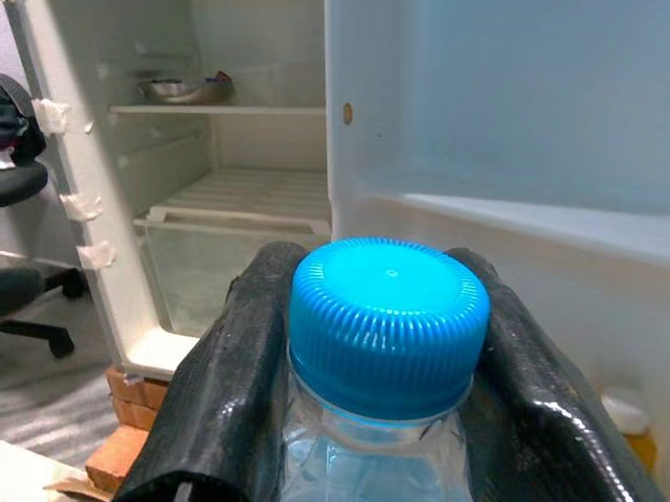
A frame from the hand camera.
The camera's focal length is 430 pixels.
please estimate depth for the point at 662,224
A: 410 millimeters
B: 243 millimeters
B
distance from camera to the point at 561,182?
A: 65 millimeters
B: 289 millimeters
C: 137 millimeters
D: 608 millimeters
B
Determine whether the point at 638,248 is positioned at a distance of less than 100 millimeters from the camera.
A: Yes
B: No
B
Would the point at 314,310 be more than 30 millimeters from the camera in this shot?
A: No
B: Yes
B
How much distance separates the camera from the point at 340,347?
A: 41 millimeters
B: 86 millimeters
C: 59 millimeters
C
